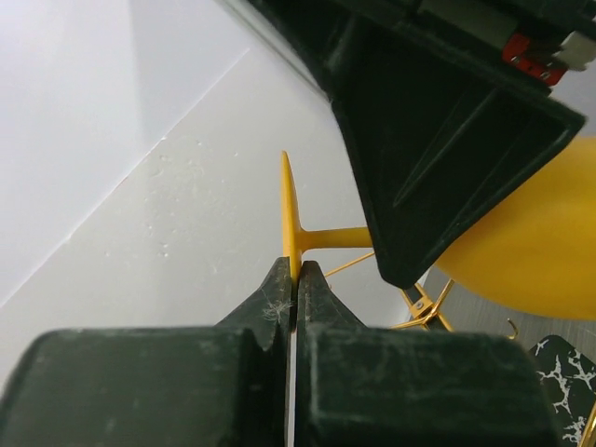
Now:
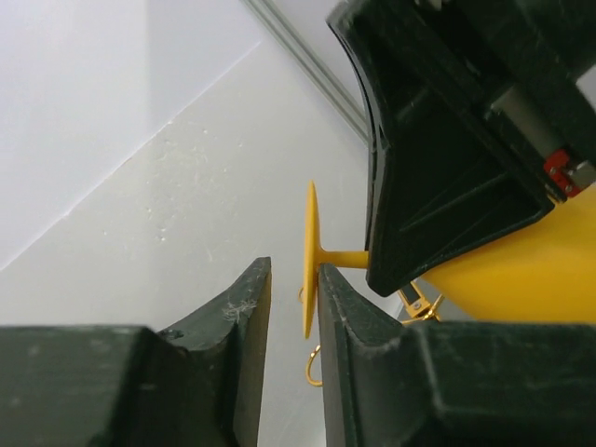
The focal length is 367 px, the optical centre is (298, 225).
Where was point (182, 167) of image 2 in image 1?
[179, 181]
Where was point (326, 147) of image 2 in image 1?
[324, 148]
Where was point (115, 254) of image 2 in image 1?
[119, 274]
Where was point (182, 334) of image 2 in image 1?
on the gripper
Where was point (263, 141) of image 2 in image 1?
[259, 148]
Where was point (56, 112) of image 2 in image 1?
[50, 138]
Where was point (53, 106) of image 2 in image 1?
[47, 133]
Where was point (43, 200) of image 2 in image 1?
[44, 226]
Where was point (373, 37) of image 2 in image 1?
moved
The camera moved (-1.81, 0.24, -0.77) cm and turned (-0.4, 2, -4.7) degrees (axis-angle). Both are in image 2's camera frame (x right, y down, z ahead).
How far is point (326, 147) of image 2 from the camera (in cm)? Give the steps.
Match in image 1: (324, 148)
Lens distortion: small
Without the rotation = (324, 148) rotated by (0.4, -2, 4.7) degrees = (318, 147)
Disparity in x = 318 − 326 = -8 px, too small to triangulate
Estimated depth ≈ 75.1 cm
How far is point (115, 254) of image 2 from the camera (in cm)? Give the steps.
Match in image 1: (119, 274)
Lens distortion: small
Without the rotation = (119, 274) rotated by (0.4, -2, 4.7) degrees = (100, 257)
Disparity in x = 100 − 115 = -15 px
Pixels from centre = 100 − 298 = -198 px
Depth = (focal length × move right − pixels from centre × move ahead) ÷ disparity = (367 × (-1.81) − (-198) × (-0.77)) ÷ (-15) = (-664.27 − 152.46) ÷ (-15) = -816.73 ÷ (-15) = 54.4 cm
